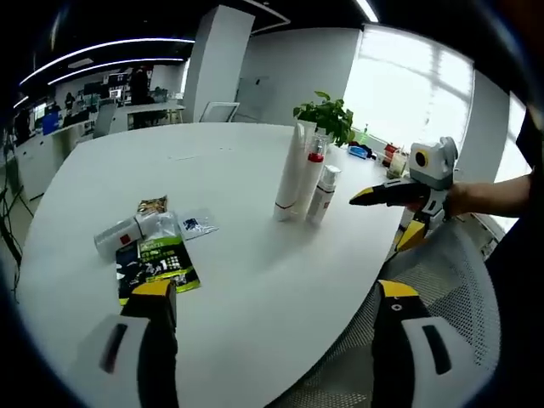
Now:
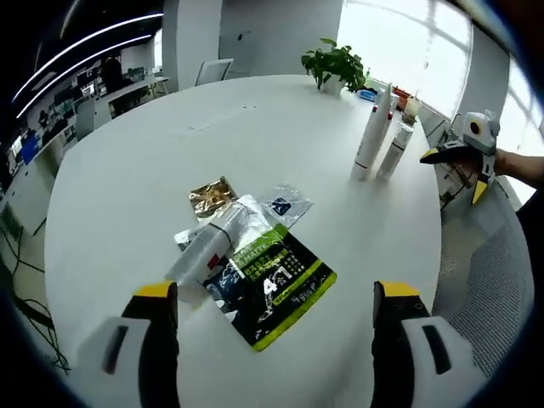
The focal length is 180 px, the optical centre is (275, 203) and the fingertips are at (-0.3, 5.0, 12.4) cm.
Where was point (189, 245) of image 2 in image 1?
[116, 225]
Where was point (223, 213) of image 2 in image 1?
[147, 215]
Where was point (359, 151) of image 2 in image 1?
[279, 192]
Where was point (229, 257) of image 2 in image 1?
[138, 242]
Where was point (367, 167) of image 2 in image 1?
[287, 209]
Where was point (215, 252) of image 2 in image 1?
[126, 234]
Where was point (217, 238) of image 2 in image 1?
[132, 226]
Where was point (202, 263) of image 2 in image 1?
[116, 236]
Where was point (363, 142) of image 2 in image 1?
[282, 183]
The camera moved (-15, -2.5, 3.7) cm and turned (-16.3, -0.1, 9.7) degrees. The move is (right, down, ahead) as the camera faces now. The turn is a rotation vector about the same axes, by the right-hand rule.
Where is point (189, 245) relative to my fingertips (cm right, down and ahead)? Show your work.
Match in image 1: (116, 225)
Lens distortion: too large to triangulate
Estimated depth ≈ 16.1 cm
Right of the camera ≈ -8.5 cm
Down from the camera ≈ 4.1 cm
Offset = (right, down, depth) - fingertips = (-8.5, 4.1, 16.1) - (-0.3, 5.0, 12.4) = (-8.2, -0.9, 3.7) cm
Is that point where the fingertips would close? no
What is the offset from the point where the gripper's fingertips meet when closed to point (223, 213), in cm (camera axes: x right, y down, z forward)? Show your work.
Match in image 1: (147, 215)
Lens distortion: too large to triangulate
Estimated depth ≈ 19.9 cm
Right of the camera ≈ -6.0 cm
Down from the camera ≈ 1.1 cm
Offset = (right, down, depth) - fingertips = (-6.0, 1.1, 19.9) - (-0.3, 5.0, 12.4) = (-5.7, -3.9, 7.5) cm
Is that point where the fingertips would close? no
